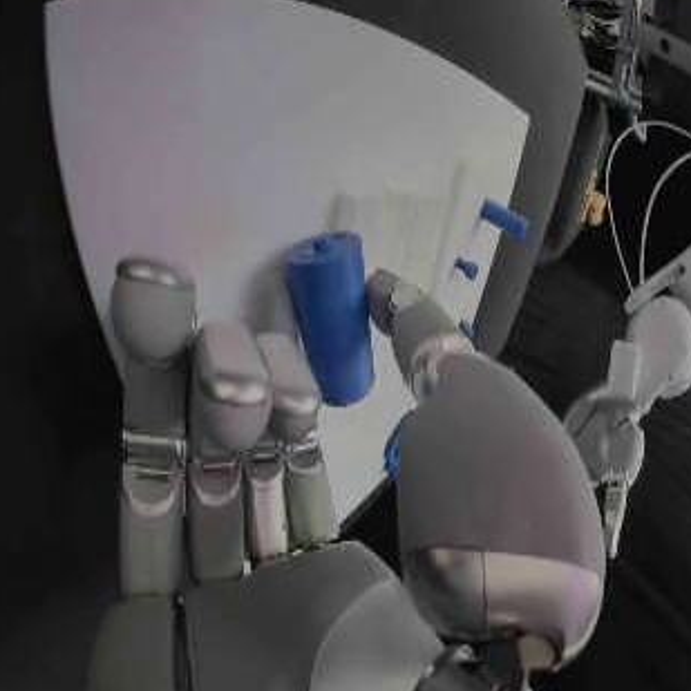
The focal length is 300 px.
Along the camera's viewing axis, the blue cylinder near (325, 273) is 128 mm out.
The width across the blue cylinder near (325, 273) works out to 33 mm.
